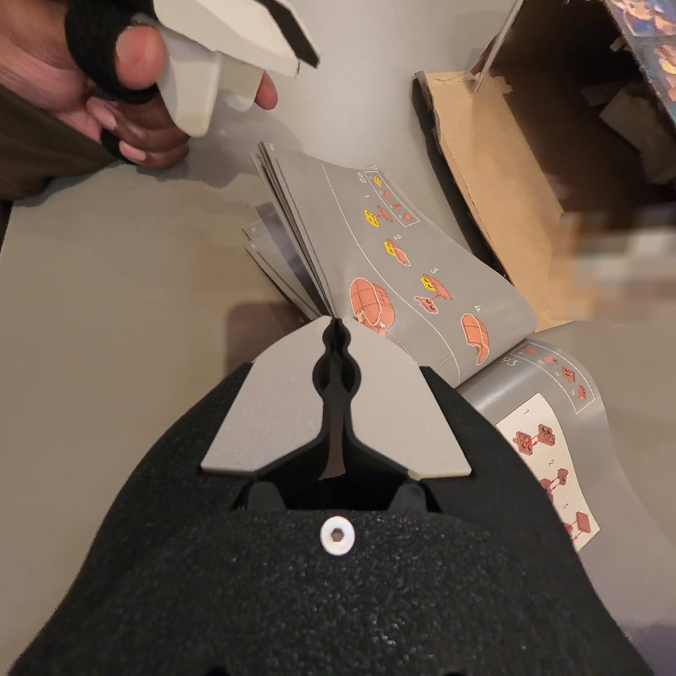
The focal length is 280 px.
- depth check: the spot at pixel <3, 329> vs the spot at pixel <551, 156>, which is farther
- the spot at pixel <551, 156>
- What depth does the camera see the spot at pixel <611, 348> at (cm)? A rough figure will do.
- 22 cm
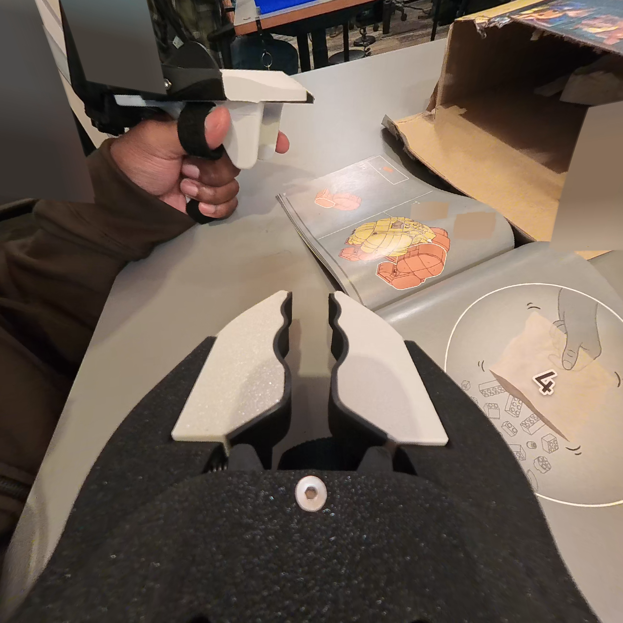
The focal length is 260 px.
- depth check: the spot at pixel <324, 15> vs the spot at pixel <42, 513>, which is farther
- the spot at pixel <324, 15>
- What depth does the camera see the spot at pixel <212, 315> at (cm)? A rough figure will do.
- 21 cm
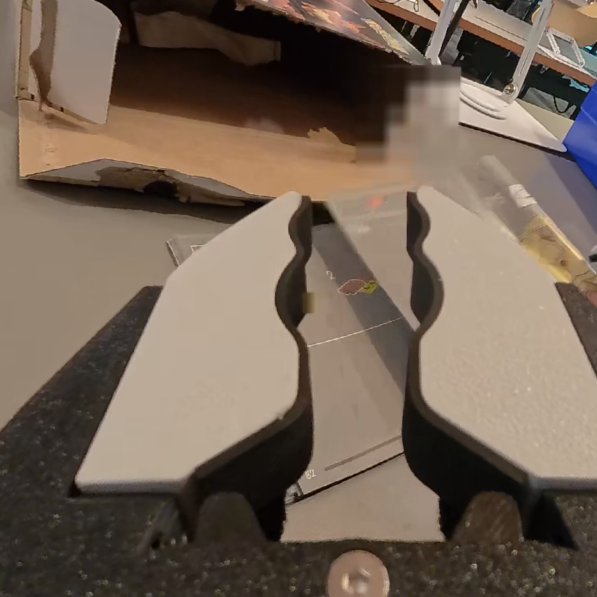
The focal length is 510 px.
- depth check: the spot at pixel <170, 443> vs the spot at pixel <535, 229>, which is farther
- the spot at pixel <535, 229>
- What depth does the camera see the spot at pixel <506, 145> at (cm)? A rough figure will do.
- 53 cm
